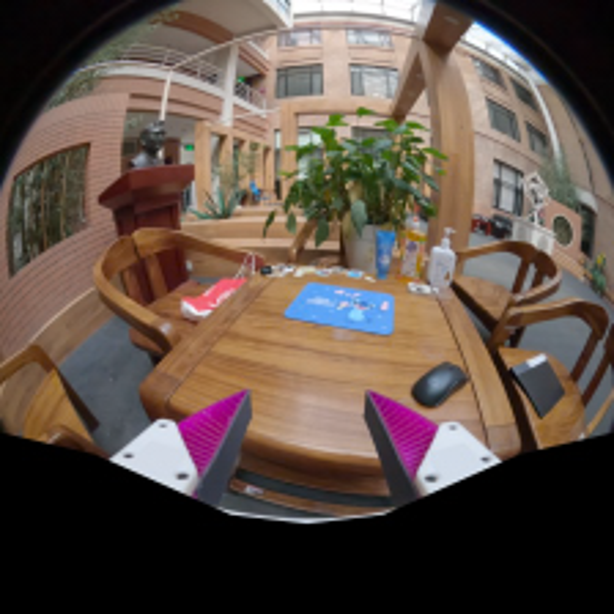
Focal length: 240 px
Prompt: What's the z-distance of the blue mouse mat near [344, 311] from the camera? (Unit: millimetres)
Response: Around 591 millimetres.

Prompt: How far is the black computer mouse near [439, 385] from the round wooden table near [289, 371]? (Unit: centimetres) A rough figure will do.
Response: Looks like 26 centimetres.

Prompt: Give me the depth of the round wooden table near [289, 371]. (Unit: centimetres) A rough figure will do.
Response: I'd say 41 centimetres.

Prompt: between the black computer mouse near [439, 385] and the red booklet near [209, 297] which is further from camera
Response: I'd go with the red booklet.

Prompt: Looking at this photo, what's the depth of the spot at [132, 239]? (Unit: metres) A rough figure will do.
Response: Somewhere near 0.84 metres.

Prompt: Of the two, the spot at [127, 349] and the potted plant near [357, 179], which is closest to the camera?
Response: The nearer one is the potted plant near [357, 179].

